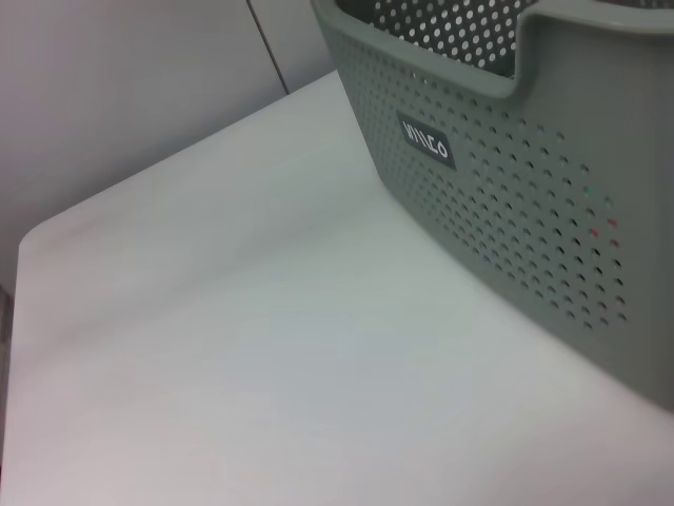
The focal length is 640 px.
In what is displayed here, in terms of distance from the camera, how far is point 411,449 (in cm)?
31.4

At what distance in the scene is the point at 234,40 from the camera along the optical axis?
68.1 cm

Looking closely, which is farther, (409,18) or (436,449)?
(409,18)

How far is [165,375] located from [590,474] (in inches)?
10.45

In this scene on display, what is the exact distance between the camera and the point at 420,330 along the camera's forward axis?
37.0 cm

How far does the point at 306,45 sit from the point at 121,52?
0.643 feet

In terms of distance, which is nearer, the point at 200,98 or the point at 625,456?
the point at 625,456

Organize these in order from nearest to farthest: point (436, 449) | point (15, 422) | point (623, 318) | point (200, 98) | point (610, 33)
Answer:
point (610, 33), point (623, 318), point (436, 449), point (15, 422), point (200, 98)

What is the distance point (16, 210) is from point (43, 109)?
0.116 m

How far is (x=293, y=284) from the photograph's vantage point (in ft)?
1.462

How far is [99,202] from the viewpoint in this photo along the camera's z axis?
65.9 centimetres

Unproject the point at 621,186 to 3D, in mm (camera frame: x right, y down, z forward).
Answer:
(92, -23, 214)

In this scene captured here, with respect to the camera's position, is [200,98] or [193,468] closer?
[193,468]

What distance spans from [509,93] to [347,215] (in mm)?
262

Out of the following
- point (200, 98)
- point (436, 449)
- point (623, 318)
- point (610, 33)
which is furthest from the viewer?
point (200, 98)

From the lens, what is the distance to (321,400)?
14.04 inches

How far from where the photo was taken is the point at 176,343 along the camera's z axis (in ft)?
1.447

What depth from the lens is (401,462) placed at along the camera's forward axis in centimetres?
31.0

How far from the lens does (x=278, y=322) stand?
42.0 centimetres

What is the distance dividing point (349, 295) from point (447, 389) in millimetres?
106

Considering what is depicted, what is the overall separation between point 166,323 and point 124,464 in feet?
0.379

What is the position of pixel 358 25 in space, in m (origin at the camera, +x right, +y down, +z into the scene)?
(0.007, -0.121, 0.337)

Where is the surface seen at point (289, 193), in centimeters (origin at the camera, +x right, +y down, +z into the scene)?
(-4.7, -5.3, 54.1)
